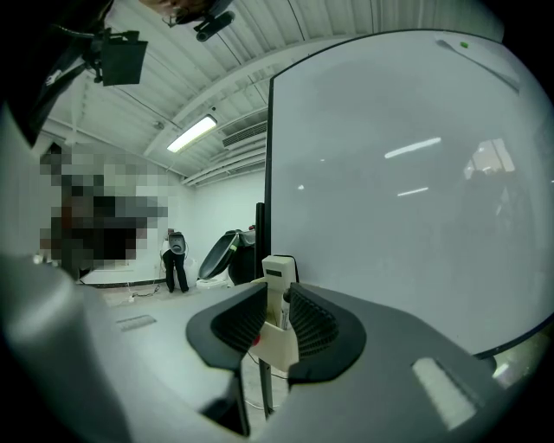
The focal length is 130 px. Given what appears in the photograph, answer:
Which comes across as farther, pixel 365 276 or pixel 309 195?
pixel 309 195

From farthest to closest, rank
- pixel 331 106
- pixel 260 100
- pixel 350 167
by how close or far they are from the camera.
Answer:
pixel 260 100 > pixel 331 106 > pixel 350 167

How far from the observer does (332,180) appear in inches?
8.81

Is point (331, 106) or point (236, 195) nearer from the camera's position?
point (331, 106)

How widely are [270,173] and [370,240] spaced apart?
10.27 inches

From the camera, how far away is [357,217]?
0.636ft

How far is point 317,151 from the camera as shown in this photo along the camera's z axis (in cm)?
24.7

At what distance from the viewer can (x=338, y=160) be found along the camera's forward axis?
0.219 metres

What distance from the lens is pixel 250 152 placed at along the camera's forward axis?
2239mm

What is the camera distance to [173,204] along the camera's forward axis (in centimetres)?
301.0

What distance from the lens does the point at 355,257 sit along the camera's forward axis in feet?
0.618

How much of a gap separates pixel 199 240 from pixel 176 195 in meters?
1.445

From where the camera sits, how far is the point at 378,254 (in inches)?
6.61

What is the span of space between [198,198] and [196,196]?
0.120 m

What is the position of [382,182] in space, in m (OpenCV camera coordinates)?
(0.166, -0.060, 0.173)

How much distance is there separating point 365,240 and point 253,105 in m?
2.243

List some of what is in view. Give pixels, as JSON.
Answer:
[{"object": "box", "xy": [281, 346]}]

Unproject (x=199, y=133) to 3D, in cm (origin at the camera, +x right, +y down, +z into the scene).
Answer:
(-124.2, -135.1, 164.4)
